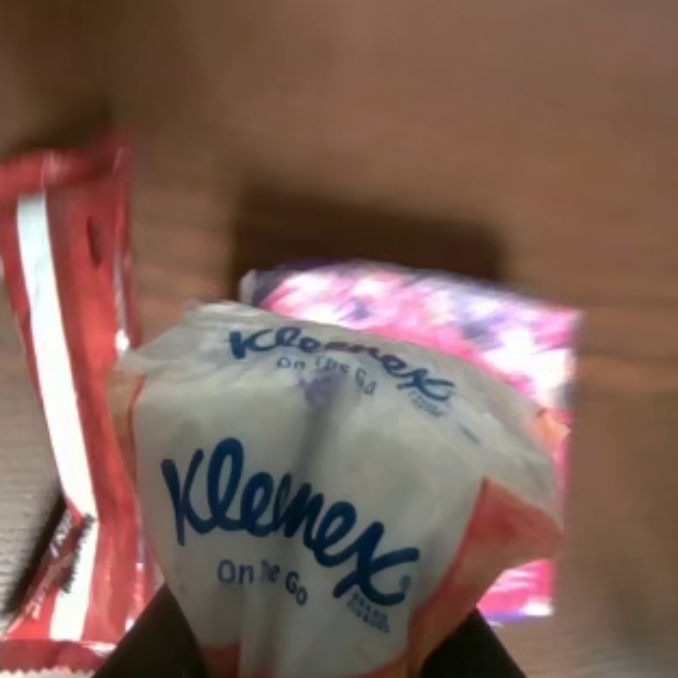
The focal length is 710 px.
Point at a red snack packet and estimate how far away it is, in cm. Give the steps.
Pixel: (48, 198)
Edges: (46, 150), (77, 669)
Size in the image = sqrt((77 - 46)^2 + (669 - 150)^2) = 520 px
True size: about 16.7 cm
Distance = focal length * true size / size in the image = 710 * 16.7 / 520 = 22.8 cm
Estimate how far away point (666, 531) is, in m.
0.377
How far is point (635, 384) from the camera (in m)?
0.358
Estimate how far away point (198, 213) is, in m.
0.253
